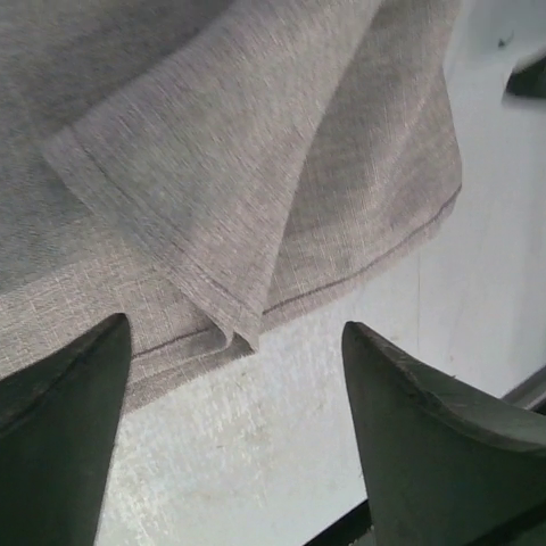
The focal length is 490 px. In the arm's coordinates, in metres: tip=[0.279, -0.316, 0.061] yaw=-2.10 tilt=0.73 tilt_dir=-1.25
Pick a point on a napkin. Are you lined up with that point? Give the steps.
Napkin: pixel (211, 228)
Spot straight below the gripper: (191, 298)
Offset right in the image ≈ 0.011 m
Offset up in the image ≈ 0.024 m
Image right, in the arm's axes = (cos(yaw), sin(yaw)) = (cos(-2.10), sin(-2.10)) = (-0.505, -0.863)
Image up, in the arm's axes = (-sin(yaw), cos(yaw)) = (0.863, -0.505)
Move = offset right × image right + offset up × image up = 0.011 × (-0.505, -0.863) + 0.024 × (0.863, -0.505) = (0.015, -0.022) m
New position = tip + move = (0.279, -0.316) + (0.015, -0.022) = (0.294, -0.338) m
Length of the move = √(0.015² + (-0.022)²) = 0.027 m
Lined up (within 0.02 m)? 0.027 ≥ 0.02, so no
